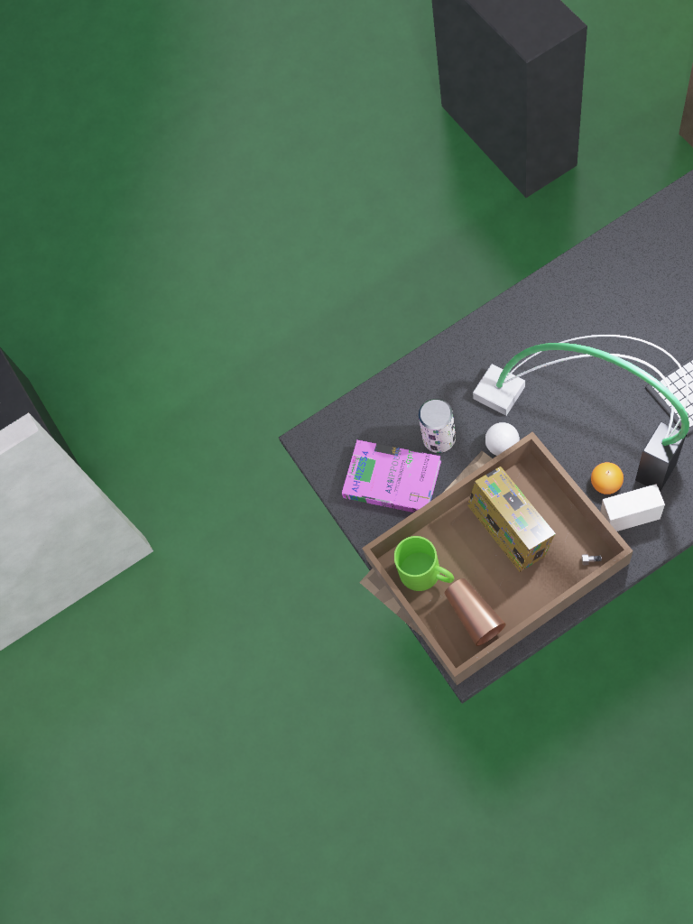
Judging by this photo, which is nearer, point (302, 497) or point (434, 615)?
point (434, 615)

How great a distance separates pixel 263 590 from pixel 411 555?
3.473 feet

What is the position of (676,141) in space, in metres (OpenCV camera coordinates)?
(1.039, -1.010, 3.549)

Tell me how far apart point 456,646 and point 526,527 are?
26.1 cm

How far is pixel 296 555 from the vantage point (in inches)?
125.74

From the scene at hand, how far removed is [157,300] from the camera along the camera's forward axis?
3.594m

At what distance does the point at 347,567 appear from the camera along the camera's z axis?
3159mm

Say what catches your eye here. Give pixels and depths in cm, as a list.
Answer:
- book (391, 476): 223.6 cm
- ball (501, 438): 219.2 cm

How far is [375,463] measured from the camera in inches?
88.64

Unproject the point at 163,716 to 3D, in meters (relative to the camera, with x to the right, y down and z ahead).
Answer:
(-0.497, 0.694, 3.068)

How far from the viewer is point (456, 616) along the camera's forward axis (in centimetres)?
213.2

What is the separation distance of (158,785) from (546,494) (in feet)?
4.716

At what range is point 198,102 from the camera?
388.4 centimetres

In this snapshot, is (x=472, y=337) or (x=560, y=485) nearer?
(x=560, y=485)

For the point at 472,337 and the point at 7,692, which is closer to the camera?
the point at 472,337

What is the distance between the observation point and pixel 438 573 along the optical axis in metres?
2.144

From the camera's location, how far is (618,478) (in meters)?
2.143

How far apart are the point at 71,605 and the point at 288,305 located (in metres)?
1.121
